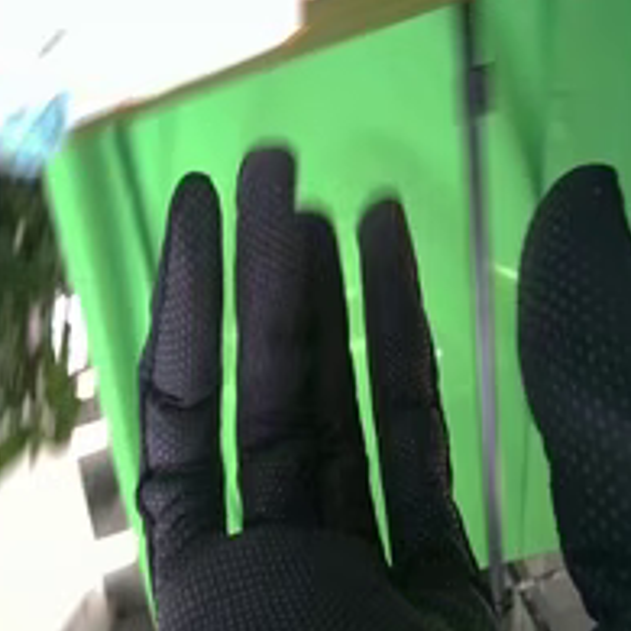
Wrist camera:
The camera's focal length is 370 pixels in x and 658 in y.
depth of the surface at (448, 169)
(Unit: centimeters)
116.7 centimeters
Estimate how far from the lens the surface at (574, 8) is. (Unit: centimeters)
112.1 centimeters
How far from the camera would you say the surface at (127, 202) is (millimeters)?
1222 millimeters
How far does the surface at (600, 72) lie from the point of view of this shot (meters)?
1.123 meters
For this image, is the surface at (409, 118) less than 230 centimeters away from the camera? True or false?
true
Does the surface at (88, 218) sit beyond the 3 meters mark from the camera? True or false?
false
